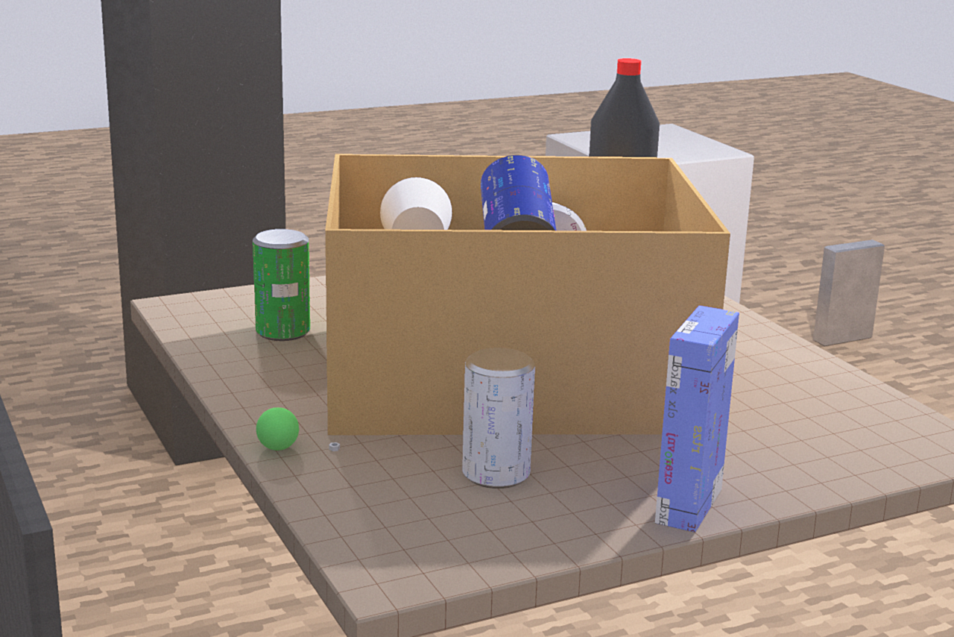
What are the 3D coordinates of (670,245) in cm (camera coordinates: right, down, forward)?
(19.2, -7.3, 138.2)

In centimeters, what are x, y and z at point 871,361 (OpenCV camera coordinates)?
(104.5, 11.3, 368.9)

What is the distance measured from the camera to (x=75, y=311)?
3873 millimetres

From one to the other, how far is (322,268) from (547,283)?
2940 millimetres

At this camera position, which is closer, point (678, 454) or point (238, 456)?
point (678, 454)

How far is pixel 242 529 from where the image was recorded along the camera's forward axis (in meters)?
2.77

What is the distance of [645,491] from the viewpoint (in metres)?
1.34

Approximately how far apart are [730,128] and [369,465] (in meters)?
5.09

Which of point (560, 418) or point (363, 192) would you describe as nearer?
point (560, 418)

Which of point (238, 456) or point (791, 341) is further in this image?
point (791, 341)

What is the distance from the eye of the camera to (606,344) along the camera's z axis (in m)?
1.42

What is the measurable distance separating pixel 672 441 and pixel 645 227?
1.620 ft

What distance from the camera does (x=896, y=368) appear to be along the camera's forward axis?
3.65 metres

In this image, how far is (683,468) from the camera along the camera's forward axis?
124.8 centimetres

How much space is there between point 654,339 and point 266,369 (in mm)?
456

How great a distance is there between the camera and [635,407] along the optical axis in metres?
1.44

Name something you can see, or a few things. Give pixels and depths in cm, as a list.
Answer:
- cup (416, 206): 150.6 cm

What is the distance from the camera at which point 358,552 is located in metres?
1.22
